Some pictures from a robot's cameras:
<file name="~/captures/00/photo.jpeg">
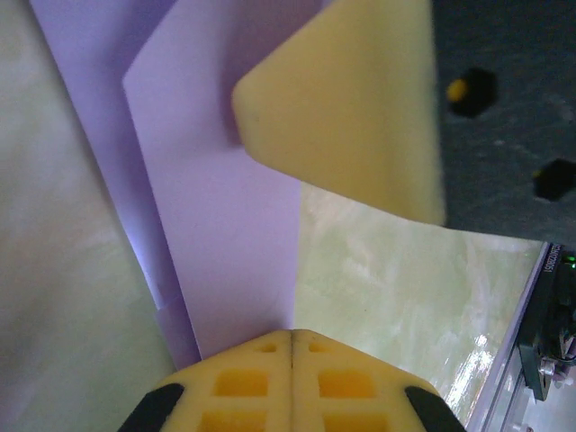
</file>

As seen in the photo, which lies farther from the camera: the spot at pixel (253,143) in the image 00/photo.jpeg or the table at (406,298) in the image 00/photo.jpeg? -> The table at (406,298) in the image 00/photo.jpeg.
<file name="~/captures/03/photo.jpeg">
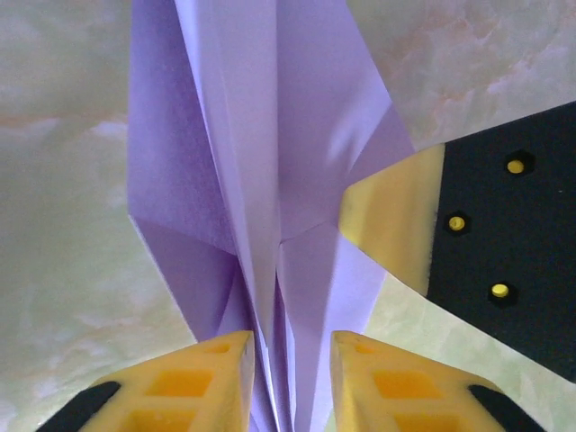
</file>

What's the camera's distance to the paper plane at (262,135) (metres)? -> 0.112m.
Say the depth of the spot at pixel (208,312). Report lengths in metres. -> 0.113m.
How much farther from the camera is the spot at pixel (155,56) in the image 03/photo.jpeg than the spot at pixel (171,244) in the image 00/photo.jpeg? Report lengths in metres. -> 0.044m.
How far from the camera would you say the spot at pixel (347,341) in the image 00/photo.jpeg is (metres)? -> 0.118m.
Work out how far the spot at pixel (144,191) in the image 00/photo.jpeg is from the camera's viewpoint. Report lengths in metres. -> 0.069m.
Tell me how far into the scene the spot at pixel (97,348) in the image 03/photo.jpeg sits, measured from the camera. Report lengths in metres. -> 0.111m.
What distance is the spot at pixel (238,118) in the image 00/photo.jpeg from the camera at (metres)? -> 0.069m.
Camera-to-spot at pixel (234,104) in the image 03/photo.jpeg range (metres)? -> 0.107m.
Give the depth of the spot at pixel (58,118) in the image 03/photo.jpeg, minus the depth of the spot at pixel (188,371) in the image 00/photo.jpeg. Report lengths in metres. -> 0.036m.
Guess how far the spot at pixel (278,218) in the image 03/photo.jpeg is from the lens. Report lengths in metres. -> 0.118m.
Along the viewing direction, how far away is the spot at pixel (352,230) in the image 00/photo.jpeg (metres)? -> 0.119m.
